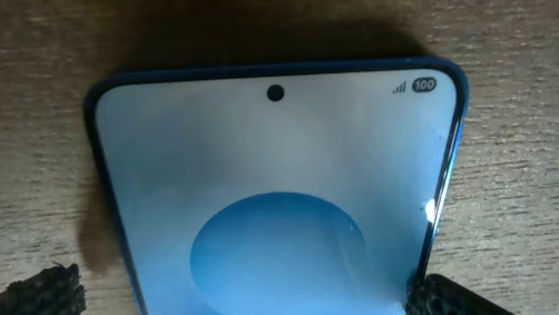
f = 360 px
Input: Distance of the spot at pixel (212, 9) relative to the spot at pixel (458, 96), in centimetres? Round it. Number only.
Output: 5
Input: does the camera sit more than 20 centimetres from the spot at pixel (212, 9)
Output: no
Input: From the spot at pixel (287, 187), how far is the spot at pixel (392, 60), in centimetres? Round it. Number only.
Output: 3
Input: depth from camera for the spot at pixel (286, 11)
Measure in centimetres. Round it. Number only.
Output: 7
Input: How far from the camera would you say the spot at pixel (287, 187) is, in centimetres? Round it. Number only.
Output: 8
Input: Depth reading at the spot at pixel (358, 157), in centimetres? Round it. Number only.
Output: 8
